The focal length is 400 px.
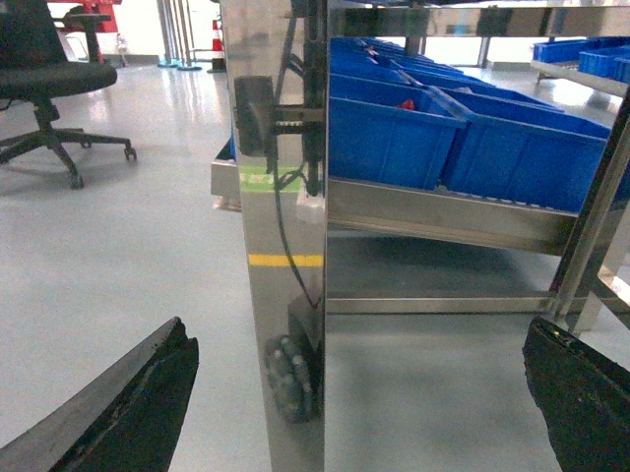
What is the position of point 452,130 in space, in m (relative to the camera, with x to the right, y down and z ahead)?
(0.264, -0.232, 0.800)

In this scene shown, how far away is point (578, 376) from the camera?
8.1 cm

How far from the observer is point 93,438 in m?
0.064

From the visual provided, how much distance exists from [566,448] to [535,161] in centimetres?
89.7

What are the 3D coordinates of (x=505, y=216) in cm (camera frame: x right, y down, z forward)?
(40.5, -6.2, 87.1)

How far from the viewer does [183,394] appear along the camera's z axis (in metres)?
0.094

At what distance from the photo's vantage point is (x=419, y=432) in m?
0.712

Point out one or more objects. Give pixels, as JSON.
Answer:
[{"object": "office chair", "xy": [54, 69]}, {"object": "steel upright post", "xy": [286, 247]}]

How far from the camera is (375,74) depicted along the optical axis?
4.578 ft

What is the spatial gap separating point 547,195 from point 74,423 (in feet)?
3.329

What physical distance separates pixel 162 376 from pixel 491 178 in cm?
90.4

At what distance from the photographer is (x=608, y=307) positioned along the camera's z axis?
0.775m

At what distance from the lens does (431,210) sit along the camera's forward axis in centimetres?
85.7

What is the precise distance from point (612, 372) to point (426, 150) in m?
0.798

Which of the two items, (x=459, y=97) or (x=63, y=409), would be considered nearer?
(x=63, y=409)

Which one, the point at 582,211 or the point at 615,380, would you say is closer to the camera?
the point at 615,380

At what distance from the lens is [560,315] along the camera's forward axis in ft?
2.973

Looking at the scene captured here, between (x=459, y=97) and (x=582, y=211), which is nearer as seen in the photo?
(x=582, y=211)
